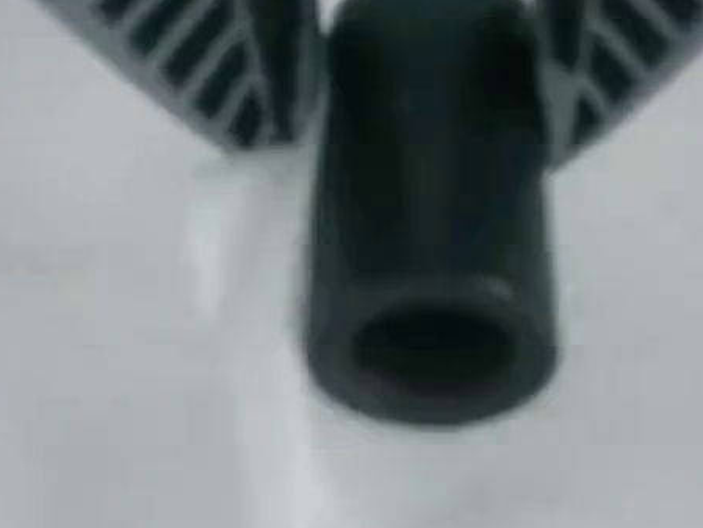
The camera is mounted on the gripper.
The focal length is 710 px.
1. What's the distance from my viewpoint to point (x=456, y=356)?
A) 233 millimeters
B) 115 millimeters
B
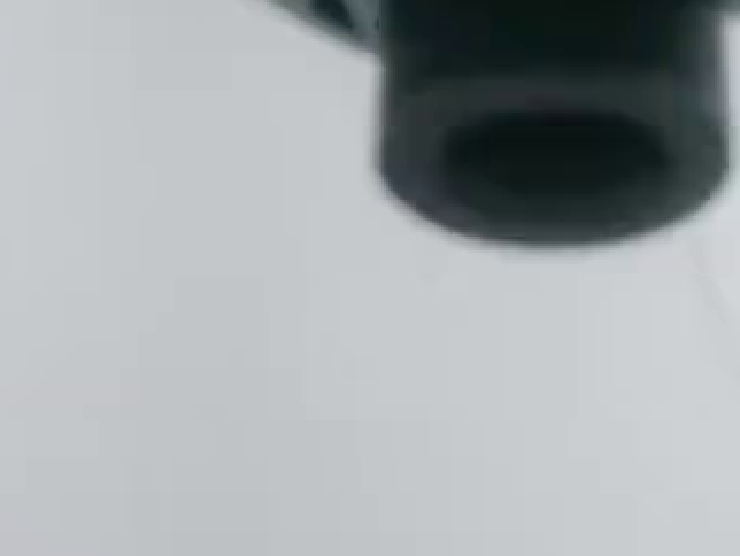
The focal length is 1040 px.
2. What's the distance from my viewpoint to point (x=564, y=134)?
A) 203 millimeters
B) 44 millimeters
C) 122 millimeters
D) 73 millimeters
C
